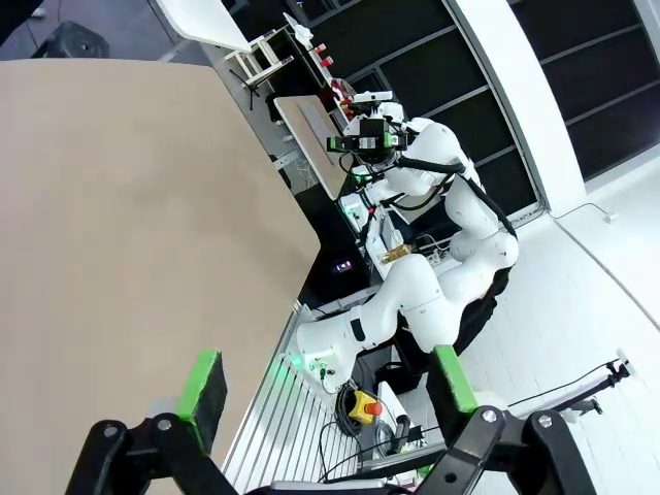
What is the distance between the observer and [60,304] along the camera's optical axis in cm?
30.6

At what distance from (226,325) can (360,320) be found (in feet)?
1.45

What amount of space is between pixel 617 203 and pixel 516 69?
6.883 feet

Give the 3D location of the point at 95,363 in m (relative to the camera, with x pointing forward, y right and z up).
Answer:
(0.317, -0.236, -0.110)

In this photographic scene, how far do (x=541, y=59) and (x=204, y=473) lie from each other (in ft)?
17.70

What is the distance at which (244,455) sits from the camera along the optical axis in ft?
2.02

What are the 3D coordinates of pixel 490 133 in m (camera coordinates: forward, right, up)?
(4.425, 2.142, 1.598)

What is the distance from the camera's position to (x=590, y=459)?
167.8 cm

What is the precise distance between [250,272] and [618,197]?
4.94 m

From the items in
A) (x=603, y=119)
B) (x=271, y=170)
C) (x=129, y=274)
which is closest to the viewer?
(x=129, y=274)

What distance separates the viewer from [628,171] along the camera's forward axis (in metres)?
3.94

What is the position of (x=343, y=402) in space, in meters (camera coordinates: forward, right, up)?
(1.007, 0.046, -0.421)

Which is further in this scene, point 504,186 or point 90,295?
point 504,186

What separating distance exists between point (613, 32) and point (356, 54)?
384.0 cm

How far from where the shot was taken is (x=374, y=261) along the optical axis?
6.721ft

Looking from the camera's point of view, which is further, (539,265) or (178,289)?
(539,265)

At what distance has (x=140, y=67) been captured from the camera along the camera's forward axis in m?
0.60

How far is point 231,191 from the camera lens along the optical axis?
732 mm

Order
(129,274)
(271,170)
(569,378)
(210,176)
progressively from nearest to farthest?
1. (129,274)
2. (210,176)
3. (271,170)
4. (569,378)

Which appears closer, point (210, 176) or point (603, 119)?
point (210, 176)

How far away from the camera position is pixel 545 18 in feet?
11.88

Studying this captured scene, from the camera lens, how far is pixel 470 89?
13.997ft

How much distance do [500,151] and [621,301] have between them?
2.66 m
